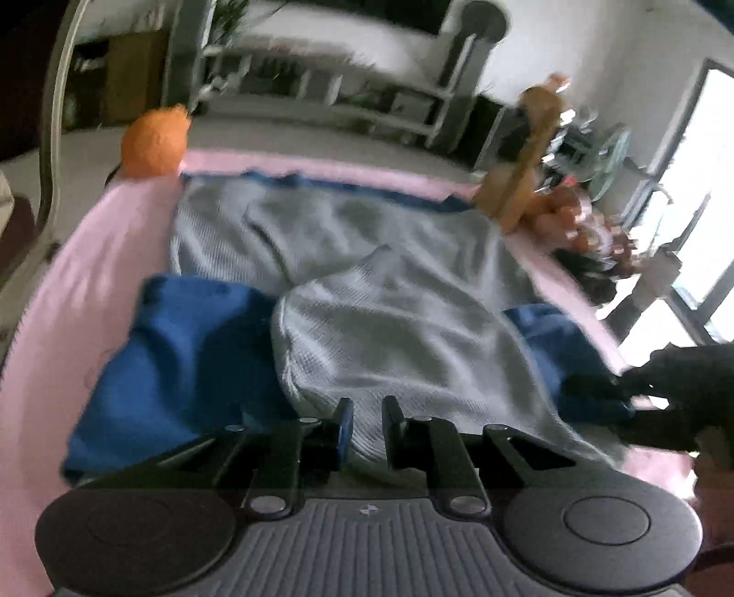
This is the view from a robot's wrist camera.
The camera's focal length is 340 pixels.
Would you say the pink table cover near (82, 285) lies more than 40 cm from where the camera is?
A) Yes
B) No
B)
The orange plush ball near (155, 142) closer than 70 cm to the lens?
A) Yes
B) No
A)
quick q: the spot at (397, 445) under 7 cm from the cam?
A) No
B) Yes
A)
Which is closer: the spot at (208, 298), the spot at (609, 177)?
A) the spot at (609, 177)
B) the spot at (208, 298)
B)
Estimate the distance from the camera to the spot at (281, 125).
A) 184 cm
B) 92 cm
A)
